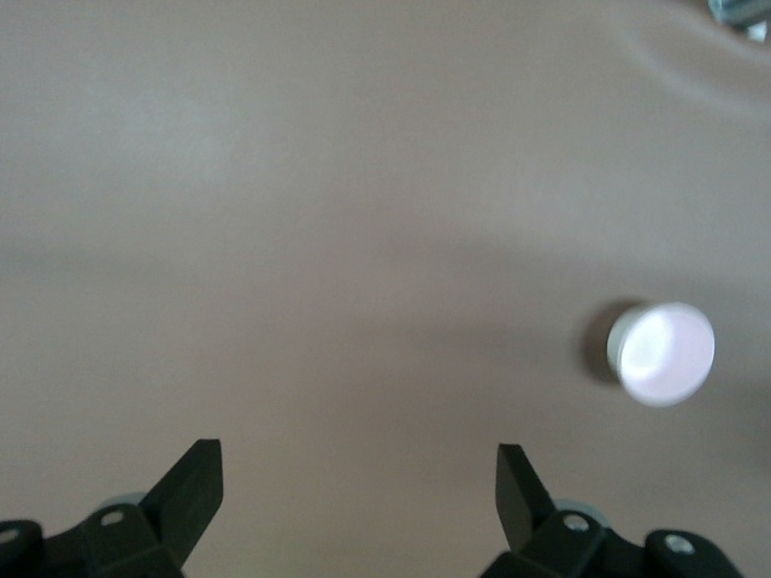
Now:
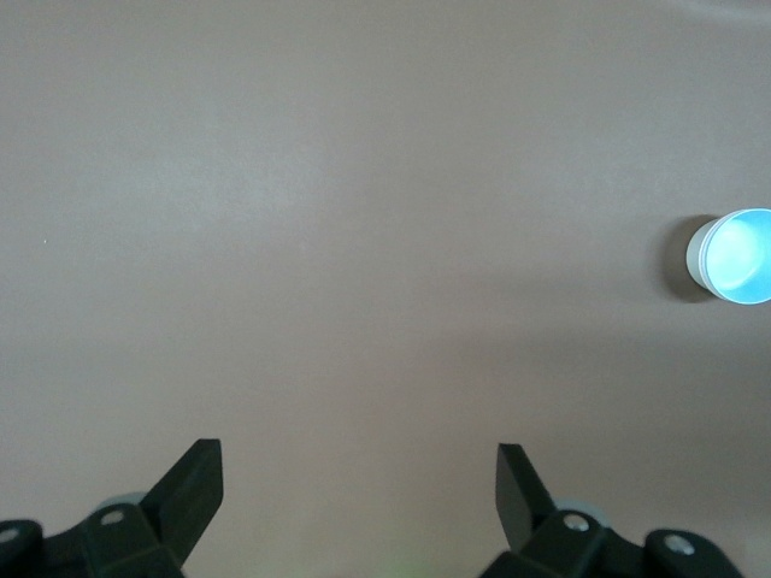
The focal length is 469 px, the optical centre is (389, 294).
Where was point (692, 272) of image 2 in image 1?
[609, 355]
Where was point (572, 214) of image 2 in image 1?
[502, 273]
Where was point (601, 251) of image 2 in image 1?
[524, 316]
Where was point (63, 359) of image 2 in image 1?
out of view
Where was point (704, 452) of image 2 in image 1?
hidden
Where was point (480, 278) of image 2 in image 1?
[389, 324]
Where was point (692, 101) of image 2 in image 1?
[648, 176]
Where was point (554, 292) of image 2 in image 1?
[467, 351]
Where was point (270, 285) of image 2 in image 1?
[145, 291]
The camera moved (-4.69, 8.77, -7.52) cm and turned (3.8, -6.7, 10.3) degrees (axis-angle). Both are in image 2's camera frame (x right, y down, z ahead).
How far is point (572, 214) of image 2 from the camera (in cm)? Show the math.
Match in image 1: (502, 273)
Lens distortion: small
Without the rotation = (502, 273) rotated by (-3.8, 6.7, -10.3) degrees = (558, 278)
Parallax in y = 278 - 214 = 64 px
Pixels from centre = 278 - 294 = -16 px
Depth = (focal length * move down - pixels from centre * move ahead) / parallax = (469 * 8.77 - (-16) * (-7.52)) / 64 = (4113.13 - 120.32) / 64 = 3992.81 / 64 = 62.4 cm
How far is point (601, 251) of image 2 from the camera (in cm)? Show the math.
Match in image 1: (524, 316)
Lens distortion: small
Without the rotation = (524, 316) rotated by (-3.8, 6.7, -10.3) degrees = (591, 318)
Parallax in y = 318 - 251 = 67 px
Pixels from centre = 318 - 294 = 24 px
Depth = (focal length * move down - pixels from centre * move ahead) / parallax = (469 * 8.77 - 24 * (-7.52)) / 67 = (4113.13 - (-180.48)) / 67 = 4293.61 / 67 = 64.1 cm
